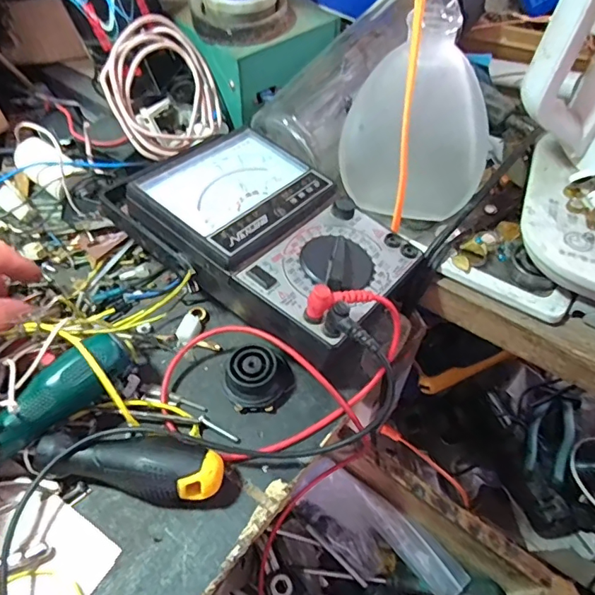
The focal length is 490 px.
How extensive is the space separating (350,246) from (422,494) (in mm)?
181

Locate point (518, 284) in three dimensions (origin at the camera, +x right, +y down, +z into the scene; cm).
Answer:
(14.8, -0.9, 32.9)

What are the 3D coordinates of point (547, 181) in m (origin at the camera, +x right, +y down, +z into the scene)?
(0.171, -0.080, 0.337)

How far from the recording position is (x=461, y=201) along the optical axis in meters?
0.341

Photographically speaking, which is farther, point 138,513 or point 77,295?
point 77,295

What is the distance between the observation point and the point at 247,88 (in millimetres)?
394

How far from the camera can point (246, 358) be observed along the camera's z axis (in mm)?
289

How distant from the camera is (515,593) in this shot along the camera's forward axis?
0.349 metres

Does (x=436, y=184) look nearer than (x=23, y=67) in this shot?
Yes

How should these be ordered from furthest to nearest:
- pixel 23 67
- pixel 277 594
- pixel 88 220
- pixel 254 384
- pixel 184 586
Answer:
pixel 23 67 > pixel 277 594 > pixel 88 220 > pixel 254 384 > pixel 184 586

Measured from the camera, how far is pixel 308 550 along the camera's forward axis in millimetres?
396

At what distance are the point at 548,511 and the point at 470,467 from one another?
95 millimetres

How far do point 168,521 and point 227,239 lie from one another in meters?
0.156

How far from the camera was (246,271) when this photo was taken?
0.285 meters

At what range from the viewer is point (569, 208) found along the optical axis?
1.050ft

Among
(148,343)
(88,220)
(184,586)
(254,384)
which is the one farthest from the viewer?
(88,220)

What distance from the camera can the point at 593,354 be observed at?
1.008 feet

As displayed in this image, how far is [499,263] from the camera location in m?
0.340

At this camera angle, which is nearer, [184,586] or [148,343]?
[184,586]

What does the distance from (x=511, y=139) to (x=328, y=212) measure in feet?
0.652

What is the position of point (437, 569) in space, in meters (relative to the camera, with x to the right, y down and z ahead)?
(0.101, 0.197, 0.355)

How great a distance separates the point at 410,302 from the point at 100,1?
31.1 cm

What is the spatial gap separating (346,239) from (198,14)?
0.216 meters
